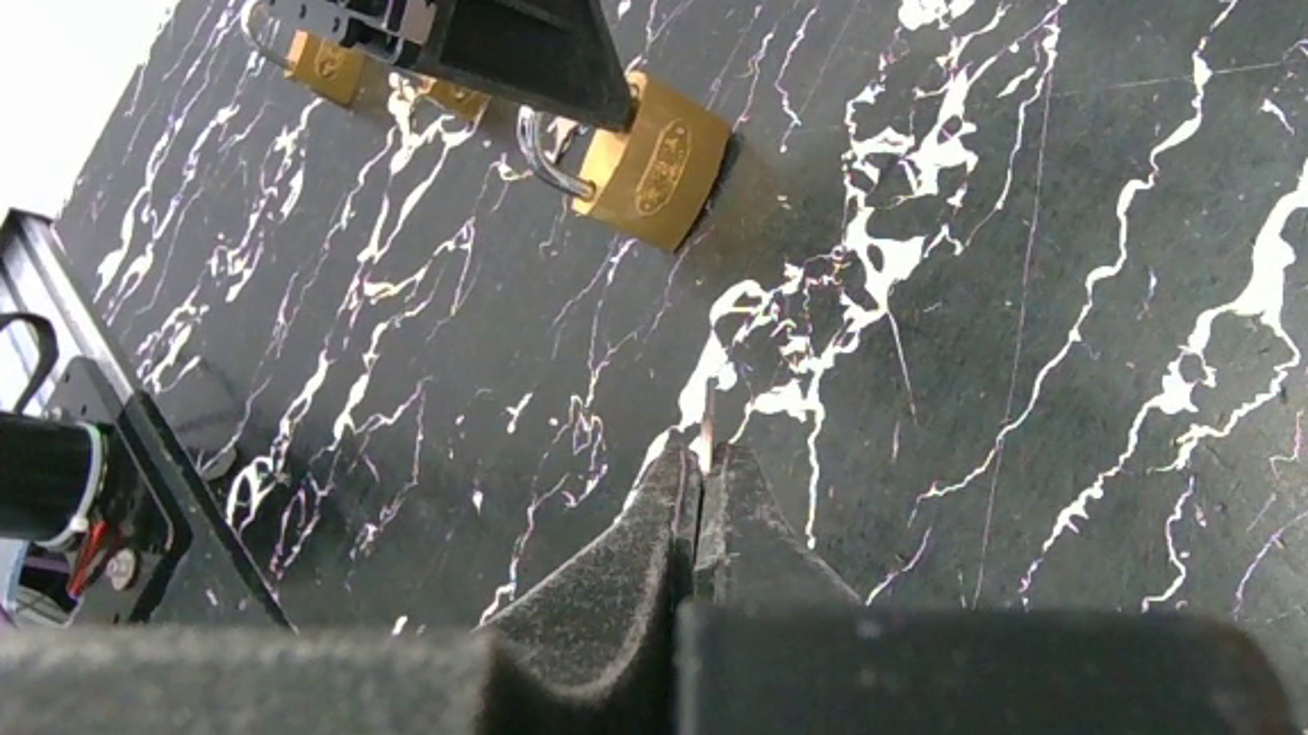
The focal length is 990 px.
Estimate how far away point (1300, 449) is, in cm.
21.4
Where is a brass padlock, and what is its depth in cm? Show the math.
Location: (640, 185)
Endpoints: (588, 215), (649, 78)
Size in pixels = √((649 − 588)² + (215 − 78)²) = 150 px
Actual size ≈ 4.7 cm
Distance from the camera = focal length × actual size ÷ size in pixels = 990 × 4.7 ÷ 150 = 31.0 cm
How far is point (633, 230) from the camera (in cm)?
32.7
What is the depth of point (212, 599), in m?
0.441
